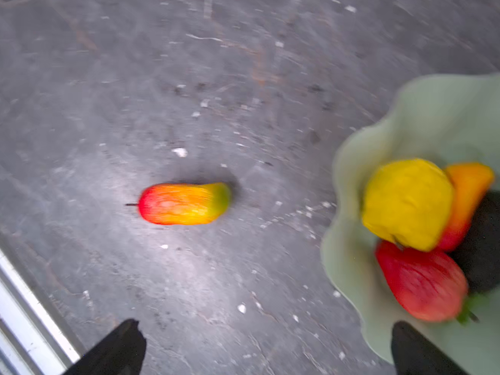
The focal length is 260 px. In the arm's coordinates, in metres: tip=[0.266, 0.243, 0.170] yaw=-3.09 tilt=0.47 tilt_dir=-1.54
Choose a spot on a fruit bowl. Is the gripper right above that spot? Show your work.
Fruit bowl: at (489, 120)
Going straight down, the gripper lands at: (269, 239)
Offset right in the image ≈ 0.178 m
Offset up in the image ≈ 0.098 m
Image right, in the arm's axes = (cos(yaw), sin(yaw)) = (cos(-3.09), sin(-3.09)) = (-0.999, -0.052)
Image up, in the arm's axes = (-sin(yaw), cos(yaw)) = (0.052, -0.999)
Move = offset right × image right + offset up × image up = 0.178 × (-0.999, -0.052) + 0.098 × (0.052, -0.999) = (-0.173, -0.107) m
Target = tip + move = (0.266, 0.243) + (-0.173, -0.107) = (0.093, 0.136) m
Length of the move = √((-0.173)² + (-0.107)²) = 0.203 m
Lined up (within 0.02 m)? 0.203 ≥ 0.02, so no
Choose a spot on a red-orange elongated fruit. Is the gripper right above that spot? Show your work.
Red-orange elongated fruit: at (471, 177)
Going straight down, the gripper lands at: (269, 239)
Offset right in the image ≈ 0.165 m
Offset up in the image ≈ 0.055 m
Image right, in the arm's axes = (cos(yaw), sin(yaw)) = (cos(-3.09), sin(-3.09)) = (-0.999, -0.052)
Image up, in the arm's axes = (-sin(yaw), cos(yaw)) = (0.052, -0.999)
Move = offset right × image right + offset up × image up = 0.165 × (-0.999, -0.052) + 0.055 × (0.052, -0.999) = (-0.162, -0.064) m
Target = tip + move = (0.266, 0.243) + (-0.162, -0.064) = (0.104, 0.179) m
Length of the move = √((-0.162)² + (-0.064)²) = 0.174 m
Lined up (within 0.02 m)? 0.174 ≥ 0.02, so no
